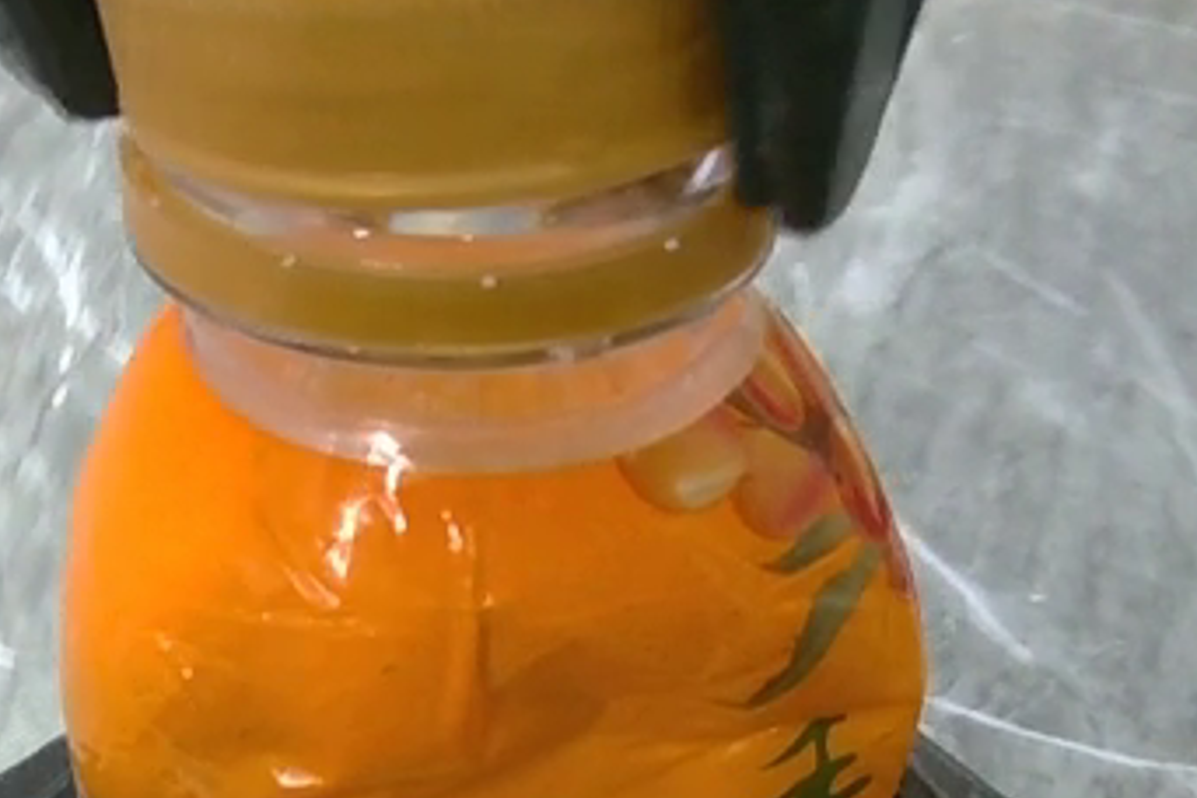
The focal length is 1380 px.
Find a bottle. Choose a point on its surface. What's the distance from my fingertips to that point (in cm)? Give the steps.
Where the fingertips would meet: at (525, 714), depth ≈ 14.9 cm
Bottle: at (495, 684), depth ≈ 8.2 cm
Forward = object depth - fingertip depth = 8.2 - 14.9 = -6.7 cm
Right of the fingertips ≈ 0.1 cm
Down from the fingertips ≈ -1.0 cm
Straight-line distance = √(forward² + right² + down²) = √((-6.7)² + 0.1² + (-1.0)²) = 6.8 cm
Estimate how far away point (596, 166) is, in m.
0.066
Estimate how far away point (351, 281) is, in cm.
6.8
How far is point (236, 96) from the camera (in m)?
0.063
